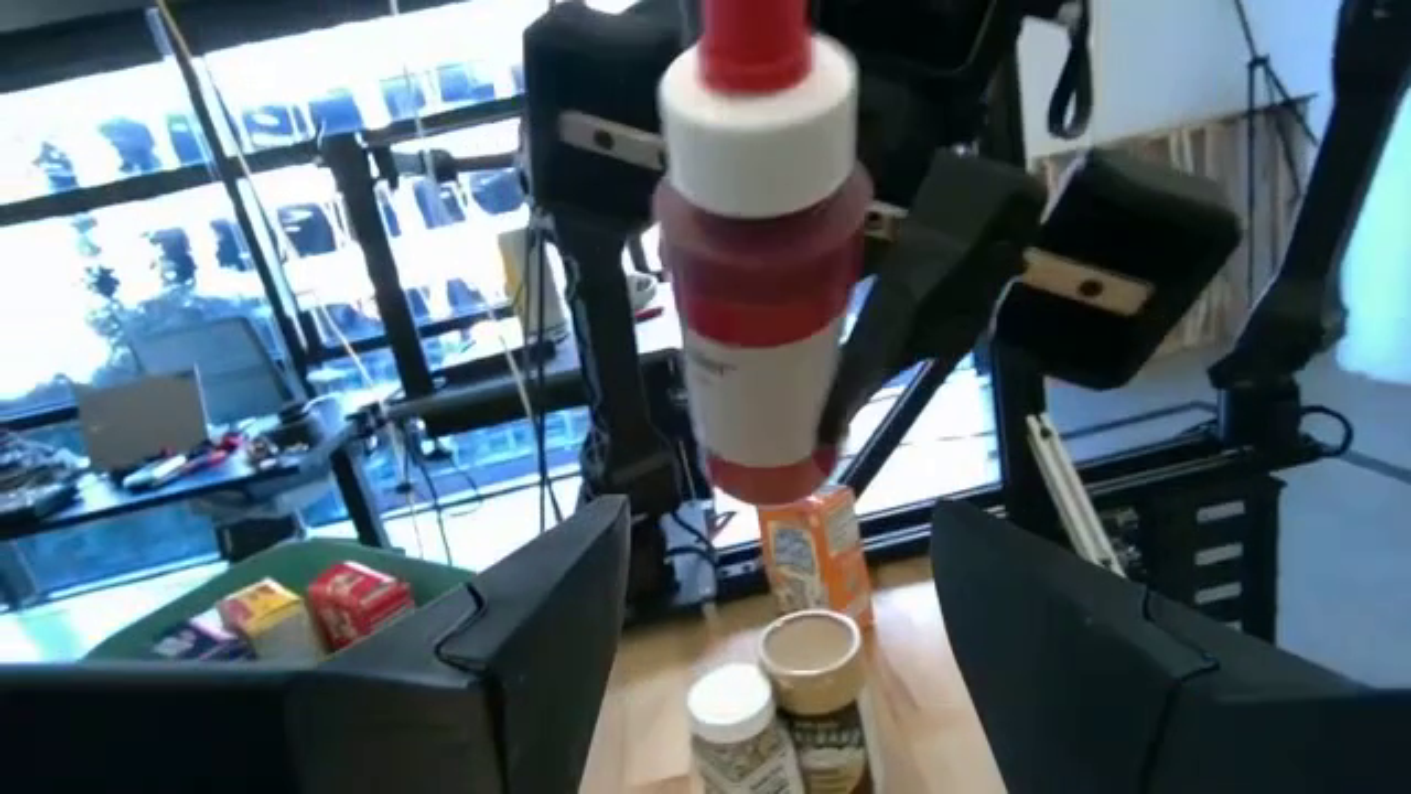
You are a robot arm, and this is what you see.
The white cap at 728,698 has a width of 0.044 meters.
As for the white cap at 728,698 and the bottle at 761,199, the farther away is the white cap.
